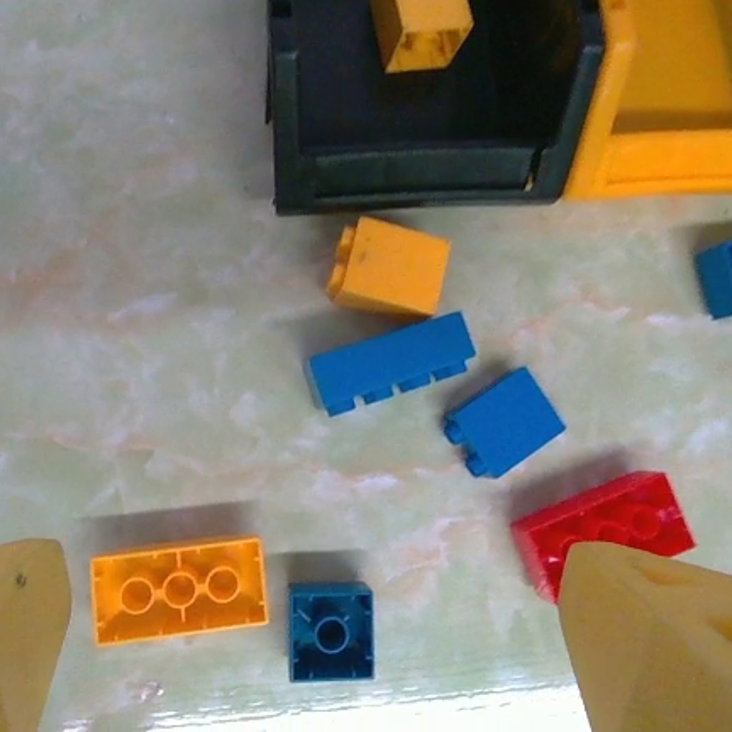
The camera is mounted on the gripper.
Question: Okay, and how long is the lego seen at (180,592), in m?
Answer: 0.064

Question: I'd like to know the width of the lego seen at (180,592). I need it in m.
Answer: 0.032

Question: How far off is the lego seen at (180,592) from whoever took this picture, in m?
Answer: 0.252

